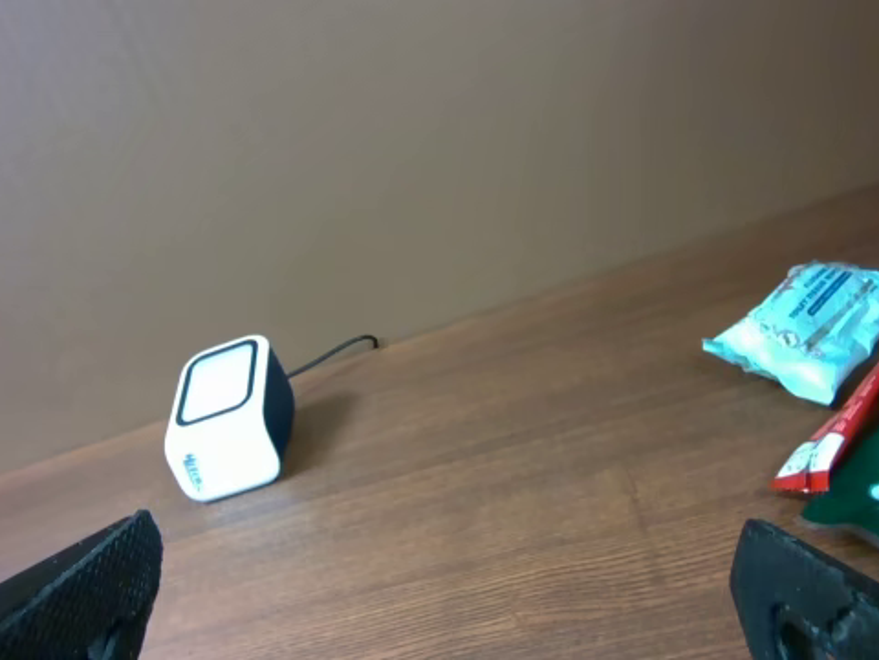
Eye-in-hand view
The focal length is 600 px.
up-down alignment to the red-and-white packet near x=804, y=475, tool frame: 4.6in down.
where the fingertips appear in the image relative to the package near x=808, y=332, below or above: Below.
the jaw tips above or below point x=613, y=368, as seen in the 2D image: Below.
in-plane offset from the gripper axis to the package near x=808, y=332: 8.9in right, then 3.3in down.
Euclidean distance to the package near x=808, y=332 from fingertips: 14.1in.
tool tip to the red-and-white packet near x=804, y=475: 10.6in.
